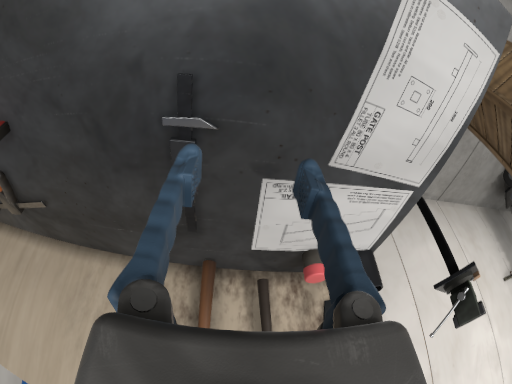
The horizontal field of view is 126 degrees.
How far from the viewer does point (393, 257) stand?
117.6 centimetres

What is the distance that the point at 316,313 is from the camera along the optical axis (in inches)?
20.35

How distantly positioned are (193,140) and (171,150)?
3.6cm

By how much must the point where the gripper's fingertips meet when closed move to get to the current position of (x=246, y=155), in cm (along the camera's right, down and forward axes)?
(-0.8, -3.6, 15.1)

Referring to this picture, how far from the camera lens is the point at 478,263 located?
1.20 metres

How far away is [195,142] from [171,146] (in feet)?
0.12

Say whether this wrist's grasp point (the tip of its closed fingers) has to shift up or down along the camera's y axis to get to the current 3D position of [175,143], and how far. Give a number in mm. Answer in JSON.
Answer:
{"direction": "up", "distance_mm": 50}

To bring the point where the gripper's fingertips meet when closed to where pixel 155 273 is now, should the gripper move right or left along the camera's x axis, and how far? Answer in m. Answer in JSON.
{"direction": "left", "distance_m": 0.033}

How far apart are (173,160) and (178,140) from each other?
0.118 ft

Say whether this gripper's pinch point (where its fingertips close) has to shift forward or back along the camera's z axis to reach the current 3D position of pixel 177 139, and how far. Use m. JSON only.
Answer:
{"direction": "forward", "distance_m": 0.120}

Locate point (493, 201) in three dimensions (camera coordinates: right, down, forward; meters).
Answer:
(2.797, 0.112, 1.718)

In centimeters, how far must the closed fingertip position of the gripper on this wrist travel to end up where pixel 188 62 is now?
15.9

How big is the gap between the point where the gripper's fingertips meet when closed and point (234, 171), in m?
0.17

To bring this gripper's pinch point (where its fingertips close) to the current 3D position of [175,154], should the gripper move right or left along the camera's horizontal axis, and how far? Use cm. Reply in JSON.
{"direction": "left", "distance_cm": 10.8}

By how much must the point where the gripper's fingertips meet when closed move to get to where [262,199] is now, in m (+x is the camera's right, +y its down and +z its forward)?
(0.016, 0.029, 0.215)

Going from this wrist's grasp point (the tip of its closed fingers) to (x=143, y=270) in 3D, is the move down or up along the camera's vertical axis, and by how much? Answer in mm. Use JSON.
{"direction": "down", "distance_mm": 45}

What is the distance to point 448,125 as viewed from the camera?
0.902 ft

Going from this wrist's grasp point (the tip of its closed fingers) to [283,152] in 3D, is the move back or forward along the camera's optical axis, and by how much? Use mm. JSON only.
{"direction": "forward", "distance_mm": 148}

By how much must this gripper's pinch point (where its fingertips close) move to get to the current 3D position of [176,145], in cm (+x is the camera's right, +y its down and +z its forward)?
(-10.3, -4.7, 12.4)

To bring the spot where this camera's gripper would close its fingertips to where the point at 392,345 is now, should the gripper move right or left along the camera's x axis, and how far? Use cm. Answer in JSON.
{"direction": "right", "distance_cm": 4.5}
